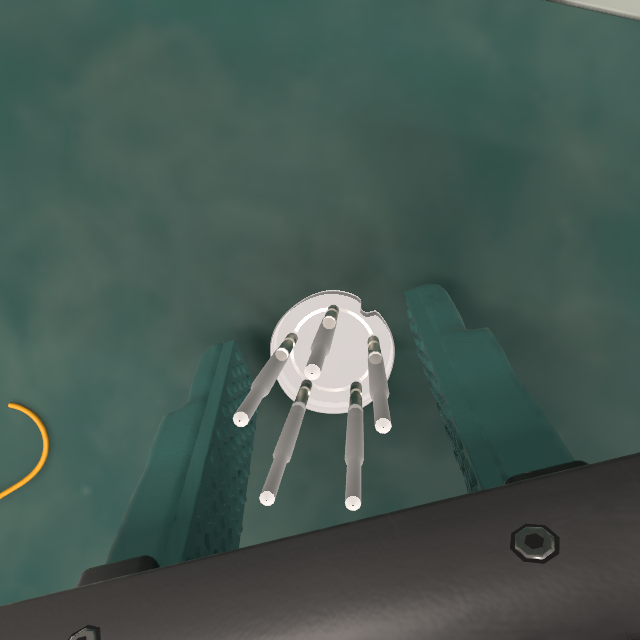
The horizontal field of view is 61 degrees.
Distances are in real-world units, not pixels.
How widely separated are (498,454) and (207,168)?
0.128m

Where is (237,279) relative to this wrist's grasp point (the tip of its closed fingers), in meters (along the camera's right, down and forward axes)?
(-0.029, -0.020, 0.024)

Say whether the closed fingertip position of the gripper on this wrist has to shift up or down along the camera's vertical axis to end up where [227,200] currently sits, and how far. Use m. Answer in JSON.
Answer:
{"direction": "up", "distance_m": 0.045}

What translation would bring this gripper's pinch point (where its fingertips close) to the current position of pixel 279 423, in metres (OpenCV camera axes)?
(-0.016, 0.028, 0.031)

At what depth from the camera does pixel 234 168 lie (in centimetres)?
17.1

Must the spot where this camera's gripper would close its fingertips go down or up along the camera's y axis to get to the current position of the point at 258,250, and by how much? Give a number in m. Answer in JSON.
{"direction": "up", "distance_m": 0.029}

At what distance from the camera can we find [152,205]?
175mm

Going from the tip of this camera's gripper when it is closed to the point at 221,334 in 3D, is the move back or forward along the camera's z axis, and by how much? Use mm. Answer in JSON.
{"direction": "forward", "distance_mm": 27}

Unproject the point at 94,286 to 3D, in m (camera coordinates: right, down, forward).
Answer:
(-0.074, -0.011, 0.180)

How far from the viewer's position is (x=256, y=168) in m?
0.170

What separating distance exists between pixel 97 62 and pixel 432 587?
175mm

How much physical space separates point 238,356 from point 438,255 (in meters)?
0.070

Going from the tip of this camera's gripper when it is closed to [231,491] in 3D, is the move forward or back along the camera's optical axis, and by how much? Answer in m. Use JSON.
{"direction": "back", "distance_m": 0.039}

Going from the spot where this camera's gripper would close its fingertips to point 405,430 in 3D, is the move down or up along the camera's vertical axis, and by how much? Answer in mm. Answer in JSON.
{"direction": "down", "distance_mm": 29}

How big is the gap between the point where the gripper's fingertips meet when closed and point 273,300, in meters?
0.033

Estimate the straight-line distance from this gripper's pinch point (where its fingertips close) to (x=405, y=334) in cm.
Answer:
3.4

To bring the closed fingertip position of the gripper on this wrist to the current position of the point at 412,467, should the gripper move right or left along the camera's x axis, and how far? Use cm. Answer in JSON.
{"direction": "right", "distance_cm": 2.8}

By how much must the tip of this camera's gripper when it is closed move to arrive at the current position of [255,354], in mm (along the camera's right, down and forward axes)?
(-24, 4, 28)

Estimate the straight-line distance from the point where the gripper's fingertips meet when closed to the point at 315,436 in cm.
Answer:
4.4

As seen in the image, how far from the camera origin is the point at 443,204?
0.168 meters
